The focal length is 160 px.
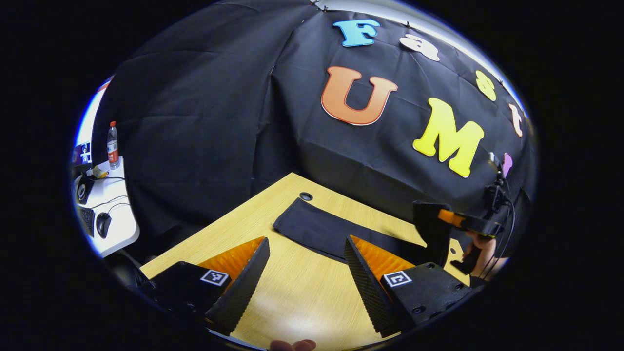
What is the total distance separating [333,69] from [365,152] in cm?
45.0

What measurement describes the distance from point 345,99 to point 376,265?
65.4cm

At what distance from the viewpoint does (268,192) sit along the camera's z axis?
525 mm

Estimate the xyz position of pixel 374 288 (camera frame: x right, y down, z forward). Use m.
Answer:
(0.037, 0.072, 0.064)

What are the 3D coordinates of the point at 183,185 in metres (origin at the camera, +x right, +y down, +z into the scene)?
(-0.629, 0.029, 0.578)

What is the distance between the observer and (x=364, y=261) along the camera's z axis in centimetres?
9.6

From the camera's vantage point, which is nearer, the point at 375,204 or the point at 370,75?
the point at 370,75

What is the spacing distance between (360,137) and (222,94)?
62.9cm

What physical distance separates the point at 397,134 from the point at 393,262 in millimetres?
593

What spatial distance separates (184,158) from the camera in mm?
532

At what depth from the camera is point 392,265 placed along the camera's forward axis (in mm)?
84

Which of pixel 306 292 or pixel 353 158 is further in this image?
pixel 353 158

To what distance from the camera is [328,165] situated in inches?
26.54

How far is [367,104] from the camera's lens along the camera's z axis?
53.5cm

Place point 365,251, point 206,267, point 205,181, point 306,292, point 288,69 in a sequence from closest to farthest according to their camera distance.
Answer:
1. point 206,267
2. point 365,251
3. point 306,292
4. point 288,69
5. point 205,181

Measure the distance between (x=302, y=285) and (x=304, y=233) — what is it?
16.3 cm

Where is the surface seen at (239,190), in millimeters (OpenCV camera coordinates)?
(-391, 68, 786)

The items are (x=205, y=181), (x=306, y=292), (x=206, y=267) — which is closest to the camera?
(x=206, y=267)

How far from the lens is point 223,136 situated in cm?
60.0

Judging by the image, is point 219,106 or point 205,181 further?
point 205,181

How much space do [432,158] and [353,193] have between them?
1.326ft

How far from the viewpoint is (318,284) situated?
0.25 meters

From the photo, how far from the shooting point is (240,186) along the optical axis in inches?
30.61
